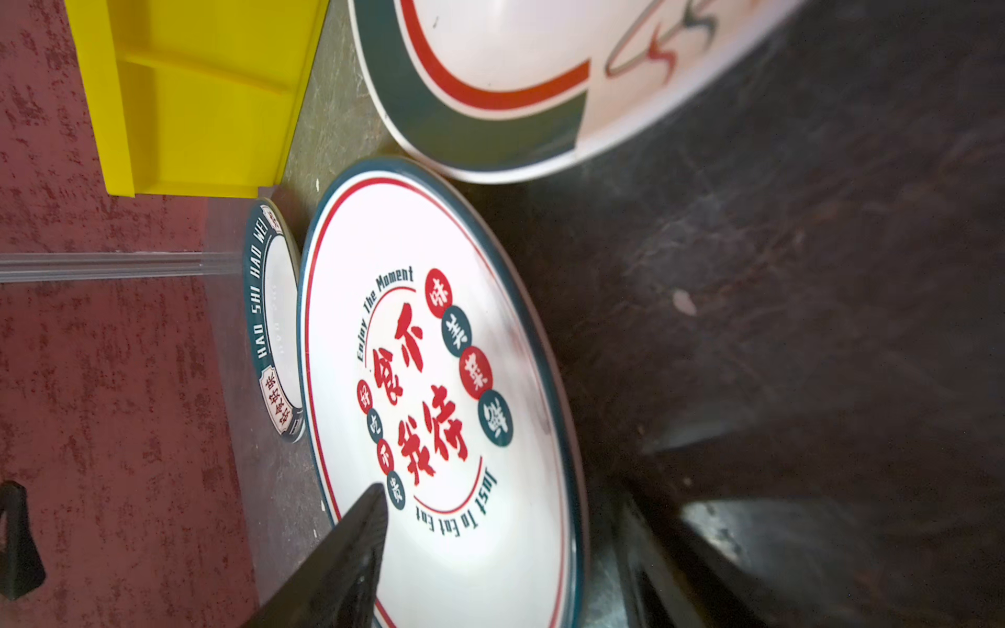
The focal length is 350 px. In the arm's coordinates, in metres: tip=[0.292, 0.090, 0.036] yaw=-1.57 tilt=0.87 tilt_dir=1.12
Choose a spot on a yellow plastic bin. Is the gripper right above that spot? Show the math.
Yellow plastic bin: pixel (197, 70)
Where the gripper would land: (533, 486)
Gap right in the picture ≈ -0.189 m
Gap up in the picture ≈ 0.152 m
Picture right, in the arm's axes = (cos(yaw), sin(yaw)) = (cos(-1.57), sin(-1.57)) = (0.001, -1.000)
Picture up, in the arm's axes = (-sin(yaw), cos(yaw)) = (1.000, 0.001)
Move = gap right × picture right + gap up × picture up = -0.189 × (0.001, -1.000) + 0.152 × (1.000, 0.001) = (0.152, 0.189) m
Goal = tip + move = (0.292, 0.090) + (0.152, 0.189) = (0.444, 0.279) m
Length of the move = √(0.152² + 0.189²) = 0.243 m
Lined up (within 0.02 m)? 0.243 ≥ 0.02, so no
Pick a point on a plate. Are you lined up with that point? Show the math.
Plate: pixel (437, 408)
Where the gripper would land: (533, 486)
Gap right in the picture ≈ -0.053 m
Gap up in the picture ≈ 0.005 m
Picture right, in the arm's axes = (cos(yaw), sin(yaw)) = (cos(-1.57), sin(-1.57)) = (0.001, -1.000)
Picture up, in the arm's axes = (-sin(yaw), cos(yaw)) = (1.000, 0.001)
Move = gap right × picture right + gap up × picture up = -0.053 × (0.001, -1.000) + 0.005 × (1.000, 0.001) = (0.005, 0.053) m
Goal = tip + move = (0.292, 0.090) + (0.005, 0.053) = (0.297, 0.143) m
Length of the move = √(0.005² + 0.053²) = 0.053 m
Lined up (within 0.02 m)? 0.053 ≥ 0.02, so no
